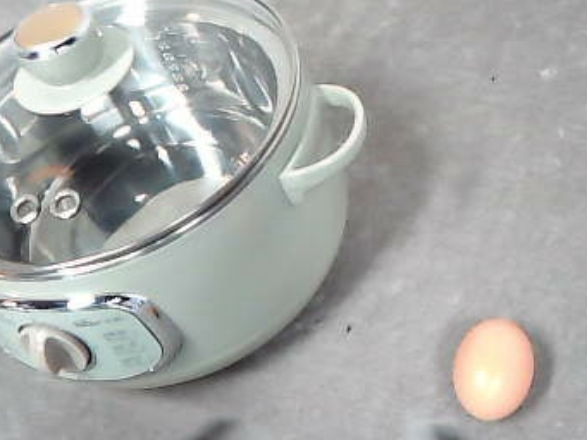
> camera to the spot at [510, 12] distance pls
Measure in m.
The spot at [510, 12] has a depth from the camera of 0.63m.
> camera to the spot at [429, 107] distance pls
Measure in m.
The spot at [429, 107] has a depth from the camera of 0.59m.
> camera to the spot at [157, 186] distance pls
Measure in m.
The spot at [157, 186] has a depth from the camera of 0.57m.
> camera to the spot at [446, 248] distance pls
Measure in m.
The spot at [446, 248] has a depth from the camera of 0.50m.
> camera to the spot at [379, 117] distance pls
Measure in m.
The spot at [379, 117] has a depth from the camera of 0.60m.
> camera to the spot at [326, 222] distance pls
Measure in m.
The spot at [326, 222] has a depth from the camera of 0.46m.
